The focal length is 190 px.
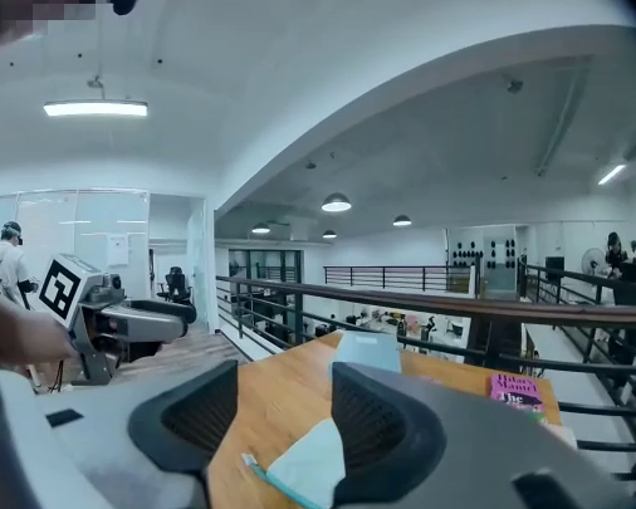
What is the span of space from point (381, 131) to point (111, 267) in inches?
190.27

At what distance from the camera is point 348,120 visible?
1.192 meters

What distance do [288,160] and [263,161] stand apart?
292 millimetres

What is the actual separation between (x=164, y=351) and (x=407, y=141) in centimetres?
550.8

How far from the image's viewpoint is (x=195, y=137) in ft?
8.471

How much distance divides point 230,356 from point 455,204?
6.709 metres

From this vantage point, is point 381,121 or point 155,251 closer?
point 381,121

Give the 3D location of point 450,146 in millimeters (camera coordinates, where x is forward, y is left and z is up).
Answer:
(3427, -2817, 2259)

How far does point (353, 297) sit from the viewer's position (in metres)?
1.106

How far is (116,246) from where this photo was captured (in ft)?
5.848

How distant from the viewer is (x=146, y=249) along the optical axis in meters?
2.105

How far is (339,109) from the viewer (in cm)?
109.6

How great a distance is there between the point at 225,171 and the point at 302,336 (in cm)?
266.3

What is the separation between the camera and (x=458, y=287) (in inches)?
228.08

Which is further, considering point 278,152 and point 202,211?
point 202,211

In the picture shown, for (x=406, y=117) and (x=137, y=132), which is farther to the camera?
(x=406, y=117)

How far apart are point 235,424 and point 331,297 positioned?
0.947 meters

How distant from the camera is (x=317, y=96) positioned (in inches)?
48.30

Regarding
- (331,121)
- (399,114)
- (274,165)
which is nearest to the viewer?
(331,121)

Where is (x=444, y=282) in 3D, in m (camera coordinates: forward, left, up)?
(5.974, -4.300, -0.866)

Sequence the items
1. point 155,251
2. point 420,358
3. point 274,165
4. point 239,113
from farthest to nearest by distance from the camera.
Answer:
point 155,251 → point 239,113 → point 274,165 → point 420,358

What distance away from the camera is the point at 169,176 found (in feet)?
7.702

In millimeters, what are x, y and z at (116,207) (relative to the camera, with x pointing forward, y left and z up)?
(1801, 2824, 742)
